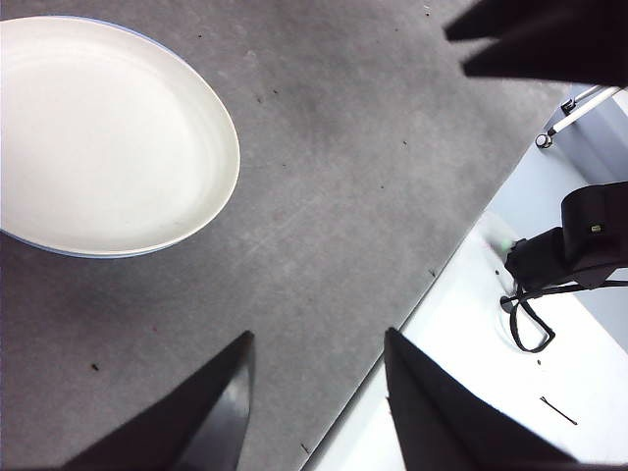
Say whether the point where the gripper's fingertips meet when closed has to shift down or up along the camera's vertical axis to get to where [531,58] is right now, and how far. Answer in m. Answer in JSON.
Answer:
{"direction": "up", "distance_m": 0.115}

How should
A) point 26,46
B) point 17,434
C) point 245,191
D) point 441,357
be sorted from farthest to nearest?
point 441,357
point 245,191
point 26,46
point 17,434

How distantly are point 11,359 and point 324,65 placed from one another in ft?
1.322

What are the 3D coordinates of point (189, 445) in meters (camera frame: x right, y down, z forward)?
(-0.022, 0.036, 0.076)

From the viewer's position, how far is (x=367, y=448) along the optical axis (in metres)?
0.357

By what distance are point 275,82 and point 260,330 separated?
252mm

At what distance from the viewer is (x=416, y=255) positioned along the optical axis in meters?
0.464

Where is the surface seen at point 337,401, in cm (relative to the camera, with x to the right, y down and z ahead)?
(1.3, 13.4, 36.0)

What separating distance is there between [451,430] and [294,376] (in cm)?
29.0

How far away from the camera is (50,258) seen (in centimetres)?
29.6

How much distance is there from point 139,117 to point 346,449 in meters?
0.308

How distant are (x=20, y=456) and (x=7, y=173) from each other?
0.171m

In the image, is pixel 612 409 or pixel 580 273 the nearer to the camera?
pixel 580 273

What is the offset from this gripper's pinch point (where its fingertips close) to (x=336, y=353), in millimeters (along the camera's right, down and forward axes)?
(11, 70, 252)

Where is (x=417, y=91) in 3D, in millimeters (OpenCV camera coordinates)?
(124, -186, 575)

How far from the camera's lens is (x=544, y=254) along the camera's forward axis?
46.8cm

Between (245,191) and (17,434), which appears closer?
(17,434)

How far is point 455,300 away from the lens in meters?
0.464

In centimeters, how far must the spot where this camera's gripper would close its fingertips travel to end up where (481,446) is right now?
5.9

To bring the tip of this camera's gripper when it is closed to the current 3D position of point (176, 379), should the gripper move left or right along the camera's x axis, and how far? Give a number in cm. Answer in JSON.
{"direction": "left", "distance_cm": 10.1}

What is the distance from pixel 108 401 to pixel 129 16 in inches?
12.77

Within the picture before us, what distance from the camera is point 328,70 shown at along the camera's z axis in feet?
1.650

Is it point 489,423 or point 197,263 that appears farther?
point 197,263

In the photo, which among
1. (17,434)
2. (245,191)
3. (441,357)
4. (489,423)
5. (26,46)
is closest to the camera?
(489,423)

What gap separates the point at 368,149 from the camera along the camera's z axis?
1.603ft

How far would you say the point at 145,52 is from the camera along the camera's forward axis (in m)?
0.350

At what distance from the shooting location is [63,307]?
0.289 meters
